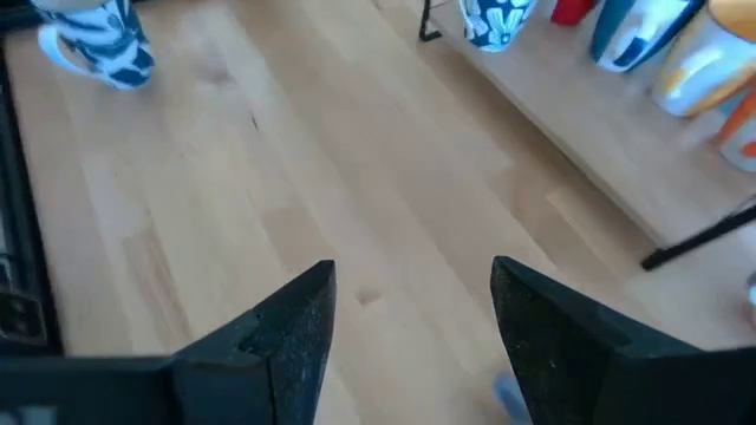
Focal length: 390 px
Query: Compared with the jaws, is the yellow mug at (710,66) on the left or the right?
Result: right
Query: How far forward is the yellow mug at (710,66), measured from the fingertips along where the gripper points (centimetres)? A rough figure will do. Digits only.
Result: 30
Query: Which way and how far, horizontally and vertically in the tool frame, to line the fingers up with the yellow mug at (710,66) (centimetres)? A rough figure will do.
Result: right 31 and up 6
